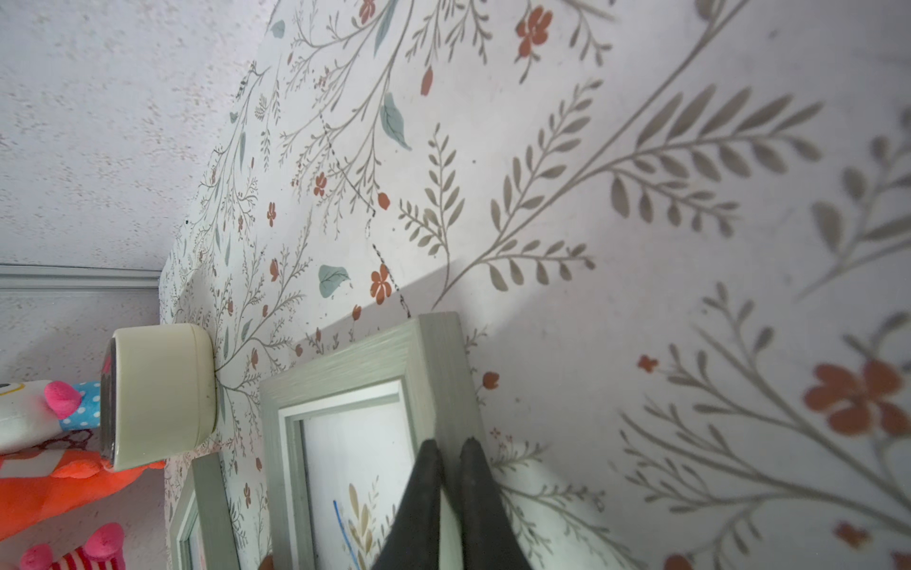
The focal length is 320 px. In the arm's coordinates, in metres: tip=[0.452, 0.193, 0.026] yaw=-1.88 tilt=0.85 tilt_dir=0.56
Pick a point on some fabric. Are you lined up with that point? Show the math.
Fabric: at (624, 176)
Spot straight below the gripper: (458, 458)
Offset right in the picture ≈ 0.043 m
Offset up in the picture ≈ 0.076 m
Picture right, in the arm's axes = (cos(yaw), sin(yaw)) = (cos(-1.88), sin(-1.88)) = (-0.304, -0.953)
Picture up, in the arm's axes = (-sin(yaw), cos(yaw)) = (0.953, -0.304)
Move = offset right × picture right + offset up × picture up = 0.043 × (-0.304, -0.953) + 0.076 × (0.953, -0.304) = (0.059, -0.064) m
Target = tip + move = (0.452, 0.193) + (0.059, -0.064) = (0.511, 0.129) m
Length of the move = √(0.059² + (-0.064)²) = 0.087 m
Lined up (within 0.02 m)? 0.087 ≥ 0.02, so no
